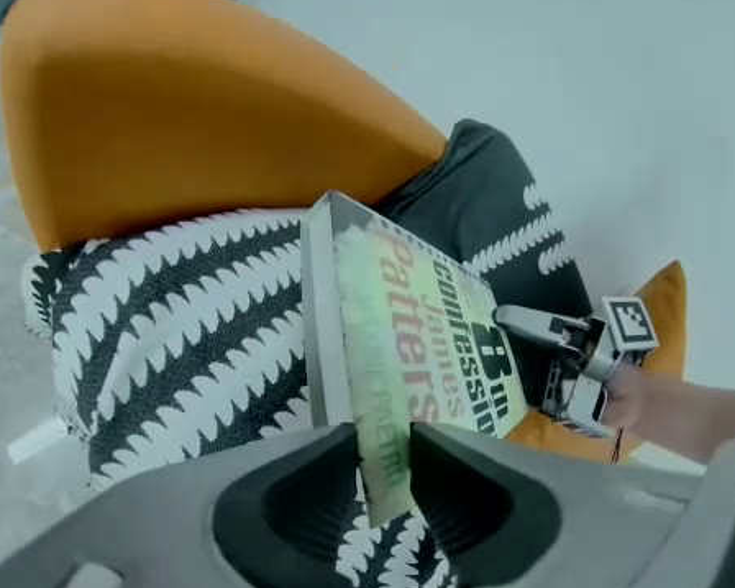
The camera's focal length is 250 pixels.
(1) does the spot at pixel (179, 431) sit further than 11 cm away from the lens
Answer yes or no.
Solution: yes
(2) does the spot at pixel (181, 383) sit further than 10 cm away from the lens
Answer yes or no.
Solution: yes
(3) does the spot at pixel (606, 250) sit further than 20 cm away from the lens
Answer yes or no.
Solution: yes
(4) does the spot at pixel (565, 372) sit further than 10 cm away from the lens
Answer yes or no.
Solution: yes
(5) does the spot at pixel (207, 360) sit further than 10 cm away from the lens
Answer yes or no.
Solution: yes
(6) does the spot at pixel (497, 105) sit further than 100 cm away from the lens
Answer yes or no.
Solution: no
